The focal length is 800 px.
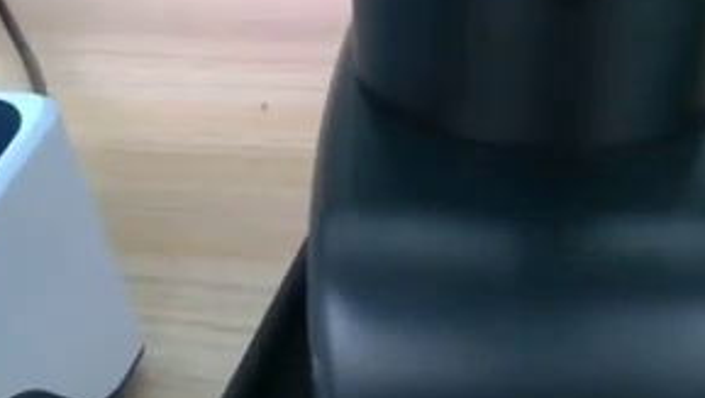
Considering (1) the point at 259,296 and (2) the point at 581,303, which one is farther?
(1) the point at 259,296

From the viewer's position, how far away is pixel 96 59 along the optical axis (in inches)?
13.76

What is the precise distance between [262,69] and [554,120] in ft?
0.922

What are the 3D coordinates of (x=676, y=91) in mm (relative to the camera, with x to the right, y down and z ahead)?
(25, -8, 61)

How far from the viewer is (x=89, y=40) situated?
368 millimetres

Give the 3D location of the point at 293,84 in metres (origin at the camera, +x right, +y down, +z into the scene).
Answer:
(-0.021, -0.043, 0.320)

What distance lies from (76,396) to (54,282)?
0.025 metres

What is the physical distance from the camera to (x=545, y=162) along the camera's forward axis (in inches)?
2.43

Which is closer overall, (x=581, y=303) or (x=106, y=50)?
(x=581, y=303)

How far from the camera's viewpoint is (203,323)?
8.21 inches

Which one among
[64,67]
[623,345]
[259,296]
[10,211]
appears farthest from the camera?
[64,67]

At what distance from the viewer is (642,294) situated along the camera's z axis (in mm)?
55

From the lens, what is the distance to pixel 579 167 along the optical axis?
0.061 metres

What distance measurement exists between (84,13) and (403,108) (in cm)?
36.0

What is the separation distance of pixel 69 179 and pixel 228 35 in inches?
8.35

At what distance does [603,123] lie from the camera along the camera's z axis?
0.061m

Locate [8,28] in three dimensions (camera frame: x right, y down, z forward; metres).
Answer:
(-0.149, -0.074, 0.383)

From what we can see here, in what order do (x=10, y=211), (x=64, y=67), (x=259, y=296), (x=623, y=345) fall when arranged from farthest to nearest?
(x=64, y=67), (x=259, y=296), (x=10, y=211), (x=623, y=345)

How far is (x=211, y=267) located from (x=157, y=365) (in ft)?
0.125

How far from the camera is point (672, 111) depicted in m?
0.062

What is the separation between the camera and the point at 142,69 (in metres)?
0.340

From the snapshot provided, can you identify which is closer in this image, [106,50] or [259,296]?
[259,296]
